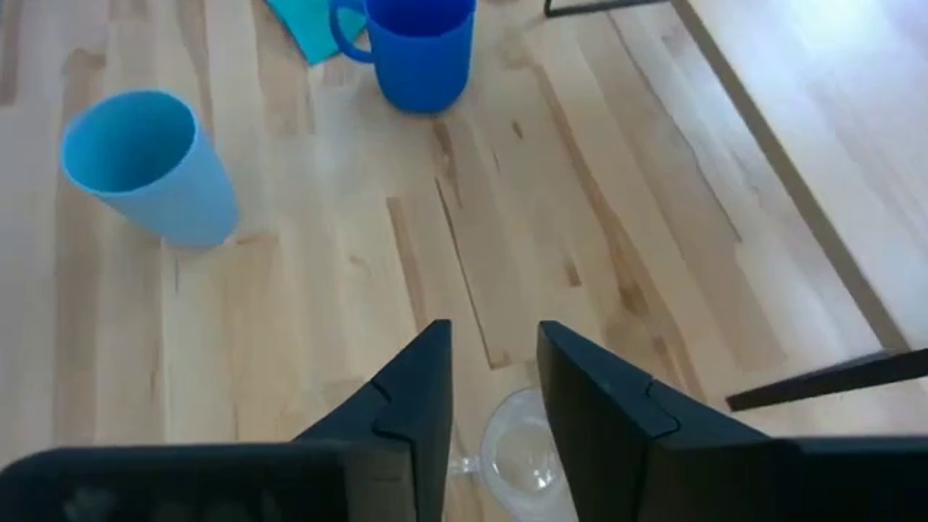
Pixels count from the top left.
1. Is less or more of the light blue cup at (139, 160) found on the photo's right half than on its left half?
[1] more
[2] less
[2]
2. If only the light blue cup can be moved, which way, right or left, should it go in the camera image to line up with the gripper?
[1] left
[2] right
[2]
